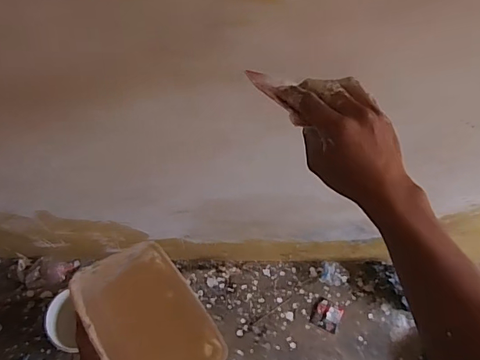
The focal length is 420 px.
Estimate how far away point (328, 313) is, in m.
1.40
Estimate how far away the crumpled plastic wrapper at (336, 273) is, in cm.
143.8
